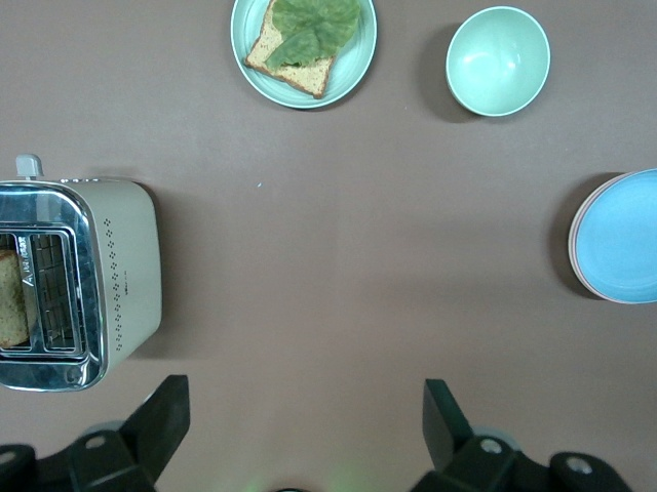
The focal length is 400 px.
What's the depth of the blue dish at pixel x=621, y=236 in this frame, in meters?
0.587 meters.
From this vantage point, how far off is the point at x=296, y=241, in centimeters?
61.2 centimeters.
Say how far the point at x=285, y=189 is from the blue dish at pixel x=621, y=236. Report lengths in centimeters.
50.5 centimeters.
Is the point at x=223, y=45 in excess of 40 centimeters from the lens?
Yes.
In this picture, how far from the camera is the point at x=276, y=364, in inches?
25.6 inches.
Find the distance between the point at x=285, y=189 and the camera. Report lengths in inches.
23.5 inches.
